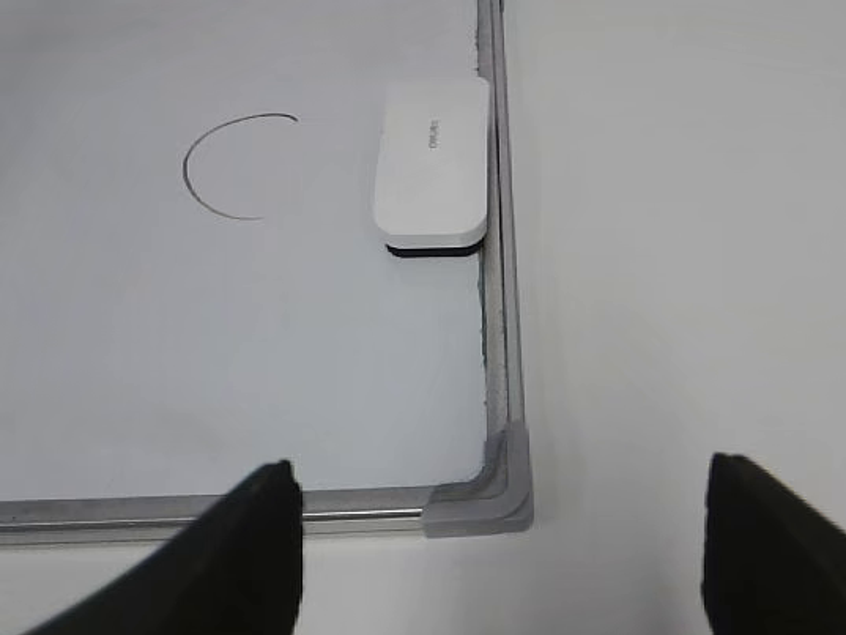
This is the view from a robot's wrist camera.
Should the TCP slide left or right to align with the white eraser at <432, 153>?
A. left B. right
A

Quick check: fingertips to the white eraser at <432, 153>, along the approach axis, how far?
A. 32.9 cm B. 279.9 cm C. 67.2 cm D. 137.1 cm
A

